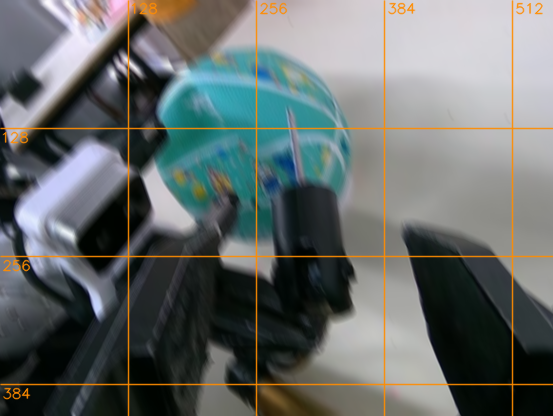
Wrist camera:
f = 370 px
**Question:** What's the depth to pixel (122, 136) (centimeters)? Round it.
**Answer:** About 21 cm.

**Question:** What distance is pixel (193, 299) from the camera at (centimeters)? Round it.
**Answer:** About 8 cm.

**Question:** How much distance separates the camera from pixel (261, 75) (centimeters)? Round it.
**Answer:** About 27 cm.

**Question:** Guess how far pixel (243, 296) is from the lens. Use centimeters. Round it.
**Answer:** About 17 cm.

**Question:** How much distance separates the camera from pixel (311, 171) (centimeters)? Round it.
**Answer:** About 27 cm.

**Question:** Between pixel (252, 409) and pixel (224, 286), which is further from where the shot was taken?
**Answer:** Pixel (252, 409).

